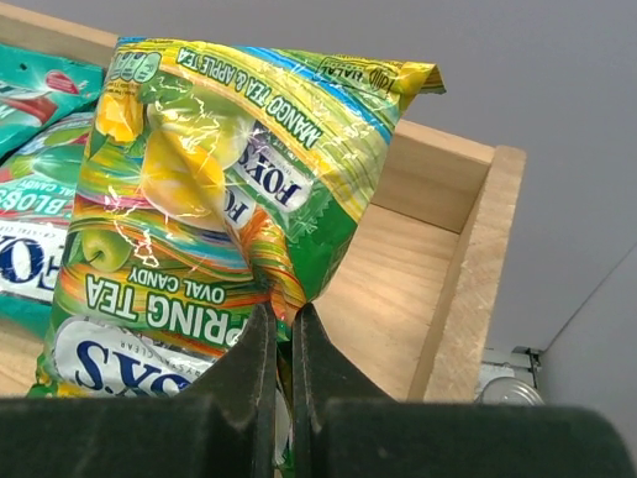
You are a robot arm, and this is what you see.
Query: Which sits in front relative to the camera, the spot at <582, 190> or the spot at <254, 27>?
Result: The spot at <254, 27>.
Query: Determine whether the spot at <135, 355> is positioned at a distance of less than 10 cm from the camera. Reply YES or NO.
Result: NO.
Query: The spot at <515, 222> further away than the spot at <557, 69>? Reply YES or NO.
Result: YES.
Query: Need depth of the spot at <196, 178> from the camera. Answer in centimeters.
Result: 13.1 cm.
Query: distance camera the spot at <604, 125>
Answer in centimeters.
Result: 45.4 cm.
